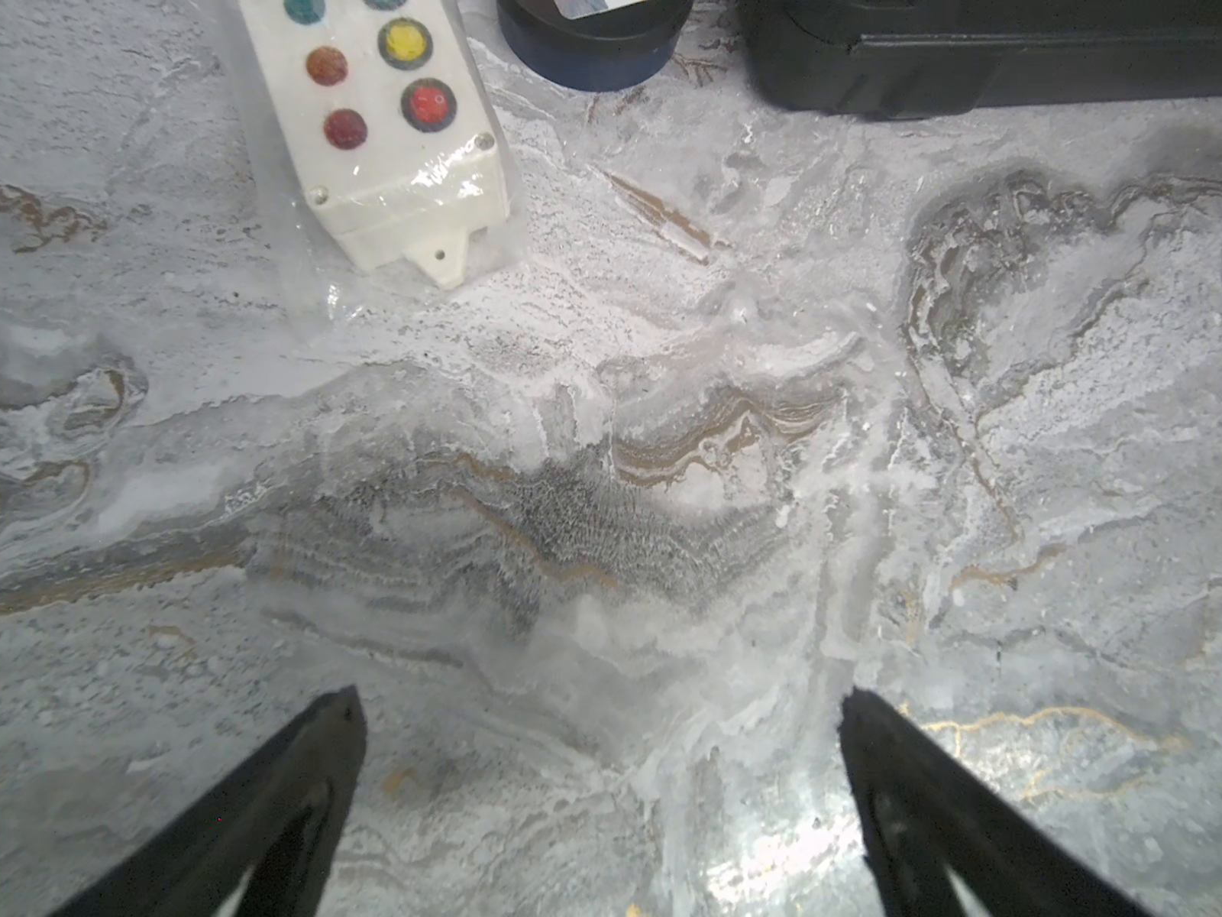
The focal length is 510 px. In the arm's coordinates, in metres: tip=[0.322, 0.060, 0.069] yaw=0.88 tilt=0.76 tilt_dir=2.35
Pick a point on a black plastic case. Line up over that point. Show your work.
Black plastic case: at (880, 59)
Going straight down, the gripper lands at: (583, 674)
Offset right in the image ≈ 0.100 m
Offset up in the image ≈ 0.187 m
Image right, in the arm's axes = (cos(yaw), sin(yaw)) = (cos(0.88), sin(0.88)) = (0.637, 0.771)
Image up, in the arm's axes = (-sin(yaw), cos(yaw)) = (-0.771, 0.637)
Move = offset right × image right + offset up × image up = 0.100 × (0.637, 0.771) + 0.187 × (-0.771, 0.637) = (-0.080, 0.196) m
Target = tip + move = (0.322, 0.060) + (-0.080, 0.196) = (0.242, 0.256) m
Length of the move = √((-0.080)² + 0.196²) = 0.212 m
Lined up before the move (within 0.02 m)? 0.212 ≥ 0.02, so no
